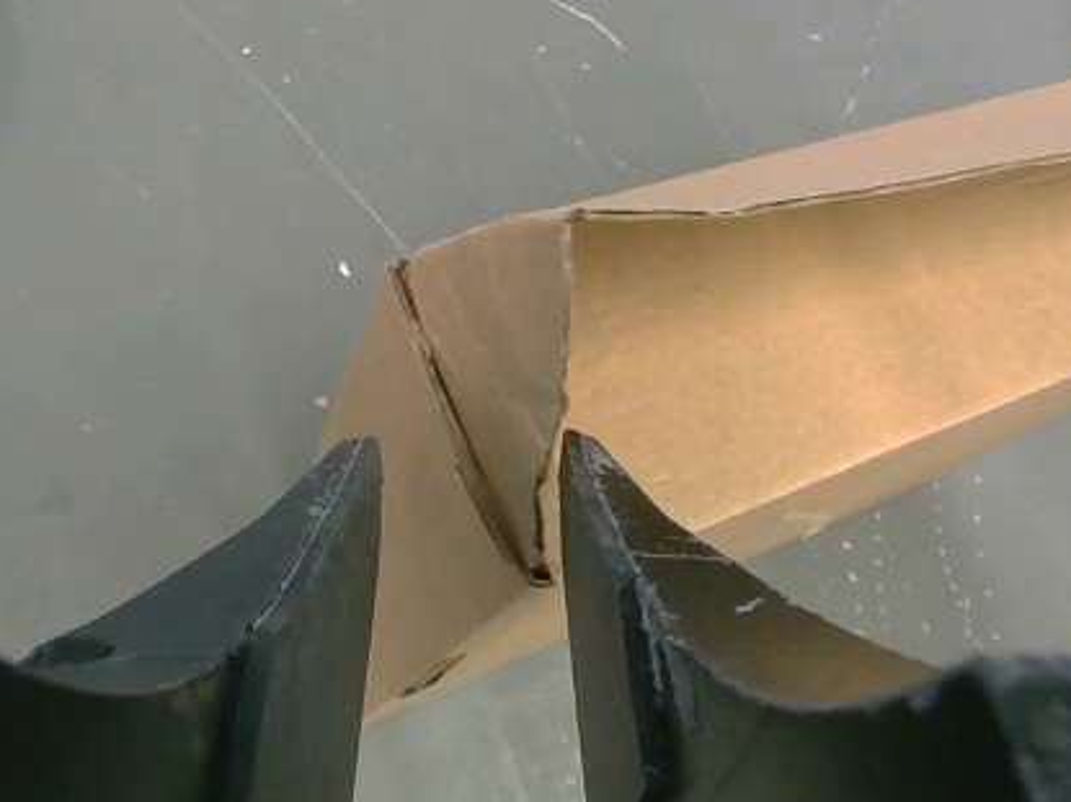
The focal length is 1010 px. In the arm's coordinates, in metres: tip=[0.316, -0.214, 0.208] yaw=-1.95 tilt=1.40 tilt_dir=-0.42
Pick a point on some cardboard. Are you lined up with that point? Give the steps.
Cardboard: pixel (793, 331)
Going straight down, the gripper lands at: (428, 520)
Gap right in the picture: about 0.063 m
Gap up in the picture: about 0.035 m
Picture right, in the arm's axes = (cos(yaw), sin(yaw)) = (cos(-1.95), sin(-1.95)) = (-0.370, -0.929)
Picture up, in the arm's axes = (-sin(yaw), cos(yaw)) = (0.929, -0.370)
Move = gap right * picture right + gap up * picture up = 0.063 * (-0.370, -0.929) + 0.035 * (0.929, -0.370) = (0.009, -0.071) m
New position = tip + move = (0.316, -0.214) + (0.009, -0.071) = (0.325, -0.285) m
Length of the move = sqrt(0.009^2 + (-0.071)^2) = 0.072 m
Lined up (within 0.02 m)? 0.072 >= 0.02, so no
